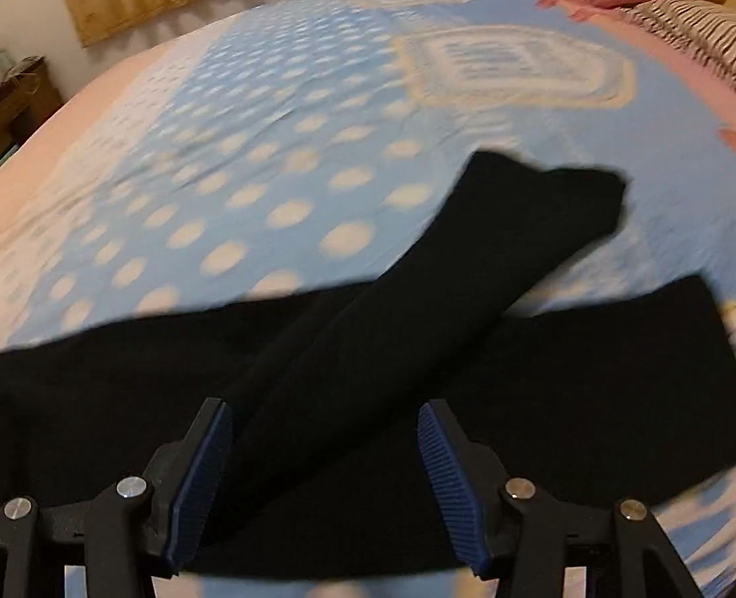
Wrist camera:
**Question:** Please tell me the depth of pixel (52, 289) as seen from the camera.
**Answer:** 0.315m.

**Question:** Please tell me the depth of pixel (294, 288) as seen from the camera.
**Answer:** 0.261m.

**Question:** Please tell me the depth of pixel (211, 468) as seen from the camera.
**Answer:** 0.090m.

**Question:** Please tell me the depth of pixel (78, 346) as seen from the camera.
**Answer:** 0.259m.

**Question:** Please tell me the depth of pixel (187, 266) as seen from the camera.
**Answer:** 0.295m.

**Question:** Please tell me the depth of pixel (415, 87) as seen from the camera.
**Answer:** 0.428m.

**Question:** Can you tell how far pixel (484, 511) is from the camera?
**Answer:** 0.070m.

